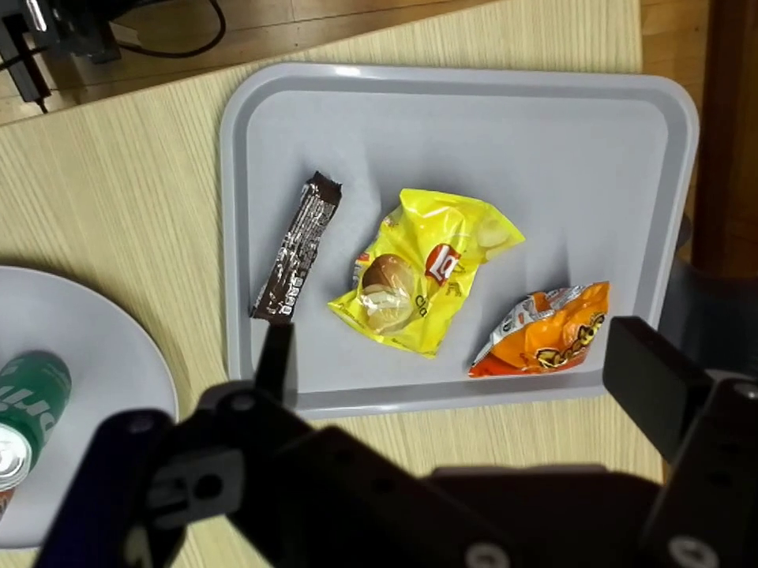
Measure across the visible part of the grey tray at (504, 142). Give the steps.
Actual span ~ 30.3 cm
Edges: (448, 408), (461, 70)
Span in pixels = sqrt((461 - 448)**2 + (408 - 70)**2) = 338 px
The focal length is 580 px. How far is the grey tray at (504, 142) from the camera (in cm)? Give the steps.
Distance from the camera = focal length * actual span / span in pixels = 580 * 30.3 / 338 = 52.0 cm
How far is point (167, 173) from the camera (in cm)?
45.0
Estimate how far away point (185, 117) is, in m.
0.44
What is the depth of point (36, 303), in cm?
45.9
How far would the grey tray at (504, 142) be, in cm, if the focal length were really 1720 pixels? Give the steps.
Distance from the camera = focal length * actual span / span in pixels = 1720 * 30.3 / 338 = 154.2 cm
